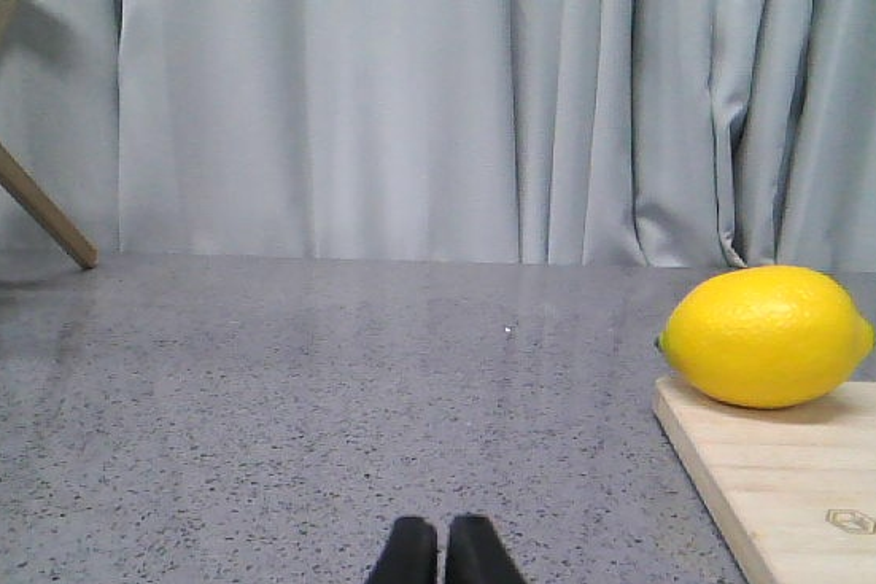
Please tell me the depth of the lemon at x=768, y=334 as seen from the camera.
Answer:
approximately 0.344 meters
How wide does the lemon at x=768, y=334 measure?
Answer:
approximately 0.077 meters
